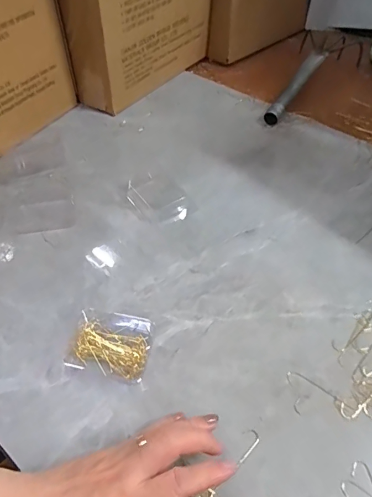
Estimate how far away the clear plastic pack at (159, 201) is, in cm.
50.5
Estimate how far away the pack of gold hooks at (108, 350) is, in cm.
36.8
